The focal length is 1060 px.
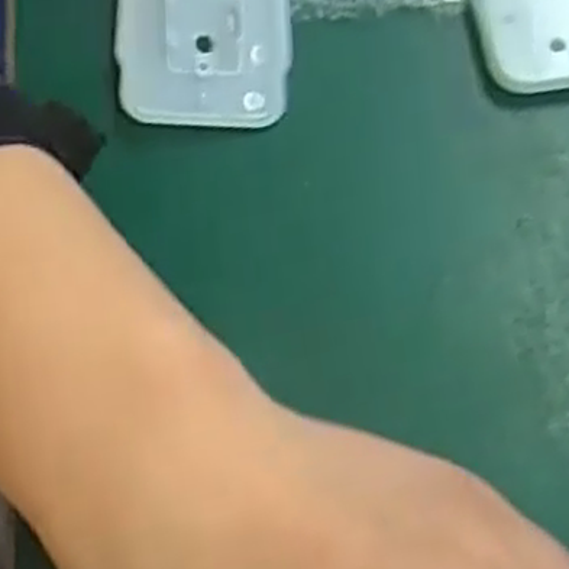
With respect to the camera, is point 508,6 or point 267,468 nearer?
point 267,468

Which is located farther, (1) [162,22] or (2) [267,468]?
(1) [162,22]

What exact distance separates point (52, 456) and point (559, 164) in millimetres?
160

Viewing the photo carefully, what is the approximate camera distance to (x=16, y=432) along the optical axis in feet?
0.660

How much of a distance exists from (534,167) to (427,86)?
0.118ft

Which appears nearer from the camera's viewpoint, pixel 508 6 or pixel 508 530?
pixel 508 530

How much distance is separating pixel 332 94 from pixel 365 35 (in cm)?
1.9

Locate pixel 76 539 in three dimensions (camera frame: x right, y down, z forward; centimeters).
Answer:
(-4.0, 4.9, 20.1)

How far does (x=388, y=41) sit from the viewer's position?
0.294m

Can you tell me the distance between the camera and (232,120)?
28.9cm

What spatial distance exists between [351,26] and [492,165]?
0.054 m

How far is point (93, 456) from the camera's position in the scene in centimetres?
20.0

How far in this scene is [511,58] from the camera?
0.940 feet

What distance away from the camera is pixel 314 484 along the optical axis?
20.5 cm

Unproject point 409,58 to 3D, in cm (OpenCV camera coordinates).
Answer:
(3.4, -6.1, 29.3)

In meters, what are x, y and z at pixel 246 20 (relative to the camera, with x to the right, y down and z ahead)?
(-0.010, -0.071, 0.291)

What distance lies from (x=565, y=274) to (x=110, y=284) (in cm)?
12.3

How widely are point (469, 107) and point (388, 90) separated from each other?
0.022m

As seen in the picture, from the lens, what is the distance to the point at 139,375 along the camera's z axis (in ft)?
0.687

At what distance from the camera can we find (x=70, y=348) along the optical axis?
207mm

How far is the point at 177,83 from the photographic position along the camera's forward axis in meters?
0.287
